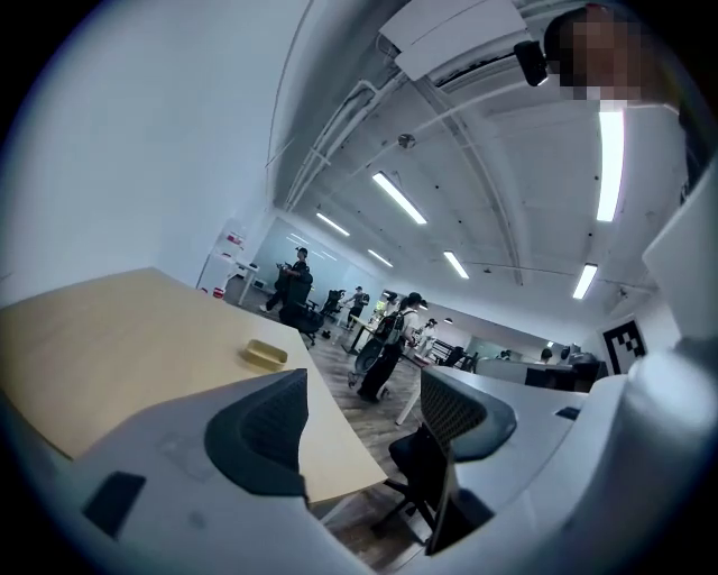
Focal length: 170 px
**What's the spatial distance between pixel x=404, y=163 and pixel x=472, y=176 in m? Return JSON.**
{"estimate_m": 1.16}

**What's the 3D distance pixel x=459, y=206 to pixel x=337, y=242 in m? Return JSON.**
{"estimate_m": 3.52}

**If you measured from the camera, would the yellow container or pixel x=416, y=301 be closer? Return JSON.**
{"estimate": "yellow container"}

